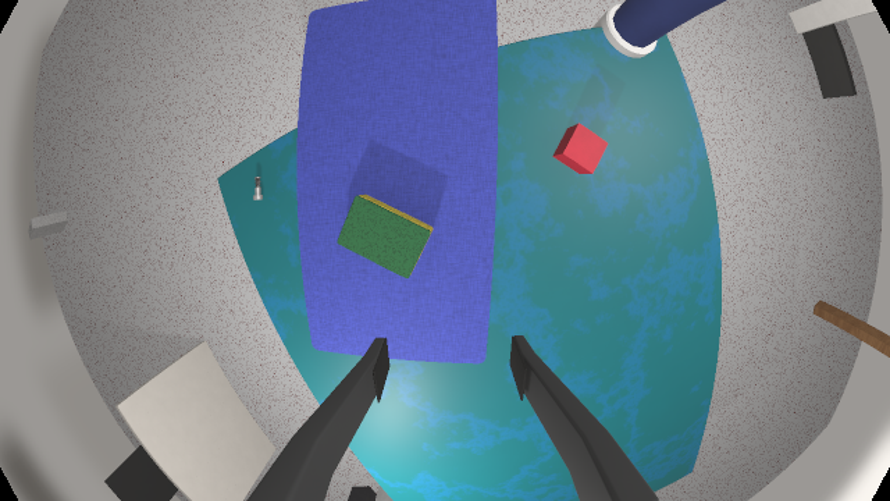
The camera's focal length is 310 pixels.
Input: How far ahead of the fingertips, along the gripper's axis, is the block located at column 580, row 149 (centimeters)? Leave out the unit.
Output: 21.4
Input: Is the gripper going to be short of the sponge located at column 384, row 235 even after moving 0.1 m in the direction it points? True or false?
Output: true
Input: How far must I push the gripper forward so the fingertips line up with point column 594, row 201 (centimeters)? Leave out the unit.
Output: 25.7
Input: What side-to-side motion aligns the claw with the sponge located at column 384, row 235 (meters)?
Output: left 0.079
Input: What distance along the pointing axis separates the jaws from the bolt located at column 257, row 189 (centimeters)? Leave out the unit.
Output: 27.1
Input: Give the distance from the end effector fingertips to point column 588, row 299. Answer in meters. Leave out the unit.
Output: 0.341
